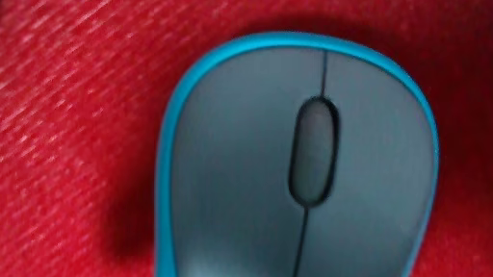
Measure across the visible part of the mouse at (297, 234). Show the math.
Physical size ≈ 5.5 cm
Edges: (155, 222), (420, 246)
Size in pixels = √((420 − 155)² + (246 − 222)²) = 266 px
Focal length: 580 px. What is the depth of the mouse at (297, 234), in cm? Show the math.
Distance = focal length × physical size ÷ size in pixels = 580 × 5.5 ÷ 266 = 12.0 cm
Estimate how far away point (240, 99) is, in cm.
11.3
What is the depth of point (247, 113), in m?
0.113
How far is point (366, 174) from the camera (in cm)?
11.5
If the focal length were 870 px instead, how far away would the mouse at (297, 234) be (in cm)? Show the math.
Distance = focal length × physical size ÷ size in pixels = 870 × 5.5 ÷ 266 = 18.0 cm
